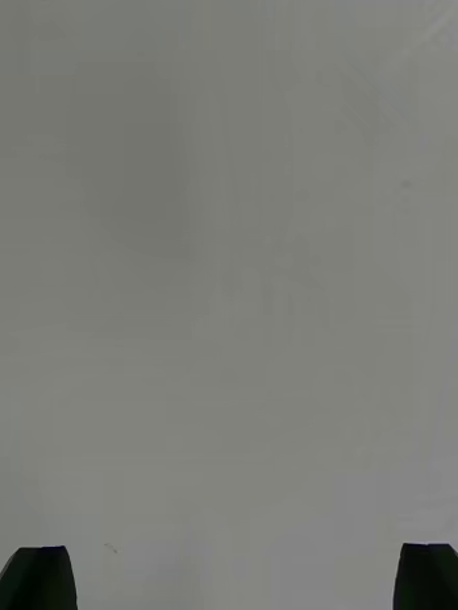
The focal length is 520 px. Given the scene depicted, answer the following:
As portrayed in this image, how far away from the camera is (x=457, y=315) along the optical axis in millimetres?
229

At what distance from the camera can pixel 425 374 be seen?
0.230m

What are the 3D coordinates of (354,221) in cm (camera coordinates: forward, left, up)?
(23.2, -5.6, 3.7)

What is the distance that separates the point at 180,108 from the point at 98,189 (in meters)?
0.053

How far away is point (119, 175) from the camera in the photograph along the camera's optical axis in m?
0.239

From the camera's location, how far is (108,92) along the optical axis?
240mm

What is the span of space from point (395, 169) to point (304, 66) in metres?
0.062

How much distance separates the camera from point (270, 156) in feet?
0.770

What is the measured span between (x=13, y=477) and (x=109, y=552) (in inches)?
2.26

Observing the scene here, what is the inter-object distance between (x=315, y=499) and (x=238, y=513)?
0.115ft

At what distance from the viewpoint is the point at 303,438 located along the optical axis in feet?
0.765

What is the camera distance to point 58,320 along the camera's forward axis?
0.241m

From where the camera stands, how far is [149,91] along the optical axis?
23.9 cm

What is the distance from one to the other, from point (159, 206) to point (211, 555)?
0.531ft

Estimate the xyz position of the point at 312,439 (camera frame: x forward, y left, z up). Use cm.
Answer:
(23.3, -3.7, -6.0)

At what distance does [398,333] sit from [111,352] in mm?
130

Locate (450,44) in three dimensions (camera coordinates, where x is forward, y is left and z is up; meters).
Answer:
(0.230, -0.099, 0.116)

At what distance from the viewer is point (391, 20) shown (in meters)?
0.232
